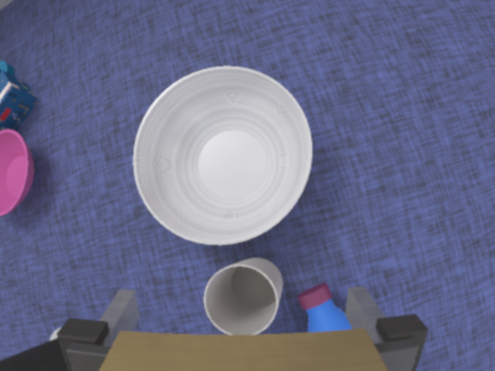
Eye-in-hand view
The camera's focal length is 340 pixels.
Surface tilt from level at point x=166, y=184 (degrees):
52°
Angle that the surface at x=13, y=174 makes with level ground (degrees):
1°
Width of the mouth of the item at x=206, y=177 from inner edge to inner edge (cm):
16 cm
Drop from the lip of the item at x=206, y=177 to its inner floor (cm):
6 cm
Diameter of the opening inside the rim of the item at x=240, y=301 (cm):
6 cm
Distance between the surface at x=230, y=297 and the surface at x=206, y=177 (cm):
13 cm
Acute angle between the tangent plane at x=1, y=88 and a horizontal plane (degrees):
1°
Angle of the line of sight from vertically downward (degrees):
12°
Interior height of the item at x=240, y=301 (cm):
9 cm
